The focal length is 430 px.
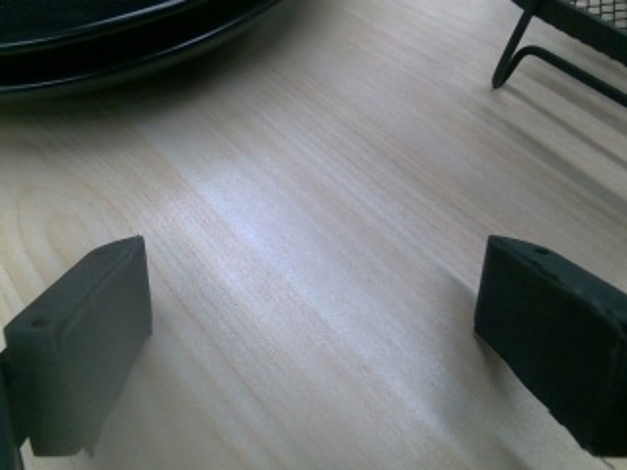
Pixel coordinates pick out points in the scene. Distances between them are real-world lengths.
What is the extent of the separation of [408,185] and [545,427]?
67 millimetres

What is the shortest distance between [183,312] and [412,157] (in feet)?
0.260

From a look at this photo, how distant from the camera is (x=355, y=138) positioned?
13.2 cm

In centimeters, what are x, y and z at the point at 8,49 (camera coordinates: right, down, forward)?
(-6.9, -4.2, 9.0)

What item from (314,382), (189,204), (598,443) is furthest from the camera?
(189,204)

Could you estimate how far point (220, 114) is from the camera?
134mm

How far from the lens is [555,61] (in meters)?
0.134

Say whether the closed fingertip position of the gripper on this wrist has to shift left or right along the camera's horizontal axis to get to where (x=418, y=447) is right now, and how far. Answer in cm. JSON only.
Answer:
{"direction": "right", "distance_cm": 2.4}

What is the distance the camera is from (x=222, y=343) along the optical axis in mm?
100

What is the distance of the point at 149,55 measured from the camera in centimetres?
10.5

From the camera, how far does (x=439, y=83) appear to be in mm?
146

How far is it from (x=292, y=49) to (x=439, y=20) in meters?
0.057

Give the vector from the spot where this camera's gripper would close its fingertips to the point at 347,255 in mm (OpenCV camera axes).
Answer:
(10, -1, 0)

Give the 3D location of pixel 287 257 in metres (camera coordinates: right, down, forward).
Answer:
(-0.007, 0.006, 0.112)

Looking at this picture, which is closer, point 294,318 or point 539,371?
point 539,371

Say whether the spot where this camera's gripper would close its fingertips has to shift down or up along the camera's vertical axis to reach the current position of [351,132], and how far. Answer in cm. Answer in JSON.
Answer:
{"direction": "up", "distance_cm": 3.8}

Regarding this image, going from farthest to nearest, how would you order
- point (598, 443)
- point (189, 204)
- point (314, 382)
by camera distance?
1. point (189, 204)
2. point (314, 382)
3. point (598, 443)

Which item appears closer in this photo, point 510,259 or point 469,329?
point 510,259

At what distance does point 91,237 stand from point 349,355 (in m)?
0.074

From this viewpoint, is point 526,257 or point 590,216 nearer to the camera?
point 526,257

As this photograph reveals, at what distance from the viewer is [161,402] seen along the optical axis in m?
0.092

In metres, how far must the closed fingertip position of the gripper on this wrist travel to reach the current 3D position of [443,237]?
0.037

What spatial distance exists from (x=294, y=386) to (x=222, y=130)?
0.079 m

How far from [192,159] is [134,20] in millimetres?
40

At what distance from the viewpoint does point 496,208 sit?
12.3 cm

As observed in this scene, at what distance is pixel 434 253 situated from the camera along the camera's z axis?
11.5 centimetres

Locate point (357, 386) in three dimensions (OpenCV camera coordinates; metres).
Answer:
(0.010, 0.034, 0.097)
